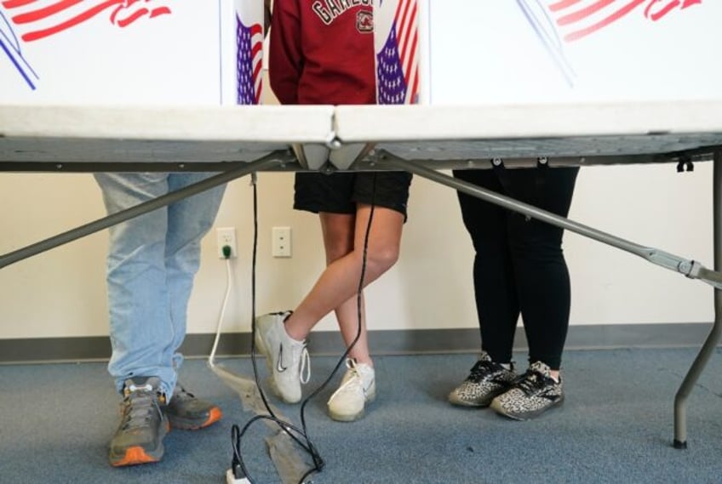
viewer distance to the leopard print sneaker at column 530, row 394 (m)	2.08
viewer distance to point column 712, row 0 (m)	1.28
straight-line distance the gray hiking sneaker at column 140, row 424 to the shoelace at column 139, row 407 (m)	0.05
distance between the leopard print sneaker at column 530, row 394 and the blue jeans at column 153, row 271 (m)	1.10
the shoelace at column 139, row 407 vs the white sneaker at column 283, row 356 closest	shoelace
